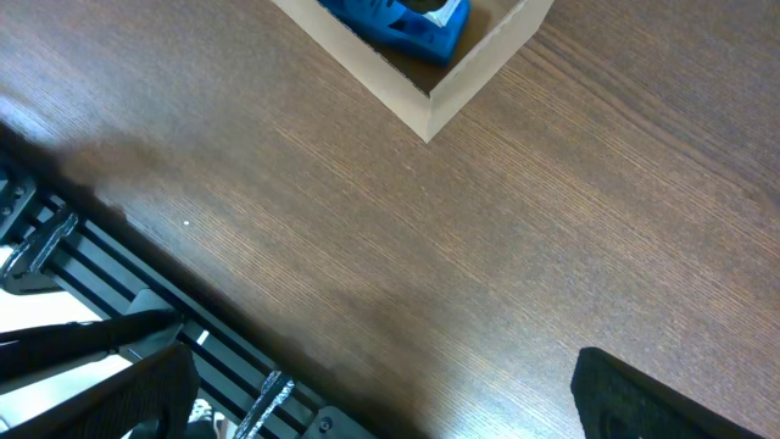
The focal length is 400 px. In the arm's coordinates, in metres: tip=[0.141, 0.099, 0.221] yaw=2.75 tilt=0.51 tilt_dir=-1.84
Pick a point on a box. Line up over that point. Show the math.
Box: at (380, 67)
Where the gripper would land: (406, 281)
Gap right in the picture ≈ -0.016 m
Gap up in the picture ≈ 0.145 m
Picture right, in the arm's axes = (cos(yaw), sin(yaw)) = (cos(2.75), sin(2.75)) = (-0.924, 0.382)
Picture up, in the arm's axes = (-sin(yaw), cos(yaw)) = (-0.382, -0.924)
Move = gap right × picture right + gap up × picture up = -0.016 × (-0.924, 0.382) + 0.145 × (-0.382, -0.924) = (-0.041, -0.140) m
Goal = tip + move = (0.141, 0.099) + (-0.041, -0.140) = (0.100, -0.041) m
Length of the move = √((-0.041)² + (-0.140)²) = 0.146 m
Lined up to begin with (within 0.02 m)? 0.146 ≥ 0.02, so no
